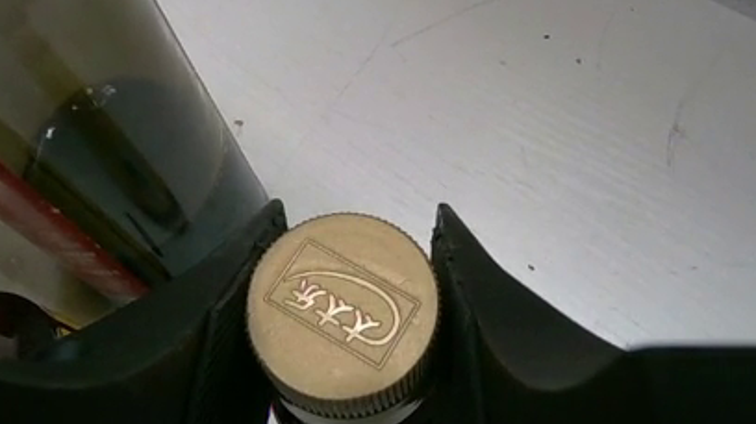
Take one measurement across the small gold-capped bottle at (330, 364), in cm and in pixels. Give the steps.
Physical size ~ 2.3 cm
Edge pixels: (261, 366), (431, 362)
Apparent size = sqrt((431 - 261)**2 + (366 - 362)**2) = 170 px
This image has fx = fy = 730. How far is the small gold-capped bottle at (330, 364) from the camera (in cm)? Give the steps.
Depth = focal length * physical size / apparent size = 730 * 2.3 / 170 = 9.9 cm
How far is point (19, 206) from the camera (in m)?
0.163
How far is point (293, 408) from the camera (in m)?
0.103
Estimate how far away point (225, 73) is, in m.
0.316
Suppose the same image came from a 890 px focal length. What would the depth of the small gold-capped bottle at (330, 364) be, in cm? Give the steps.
Depth = focal length * physical size / apparent size = 890 * 2.3 / 170 = 12.0 cm
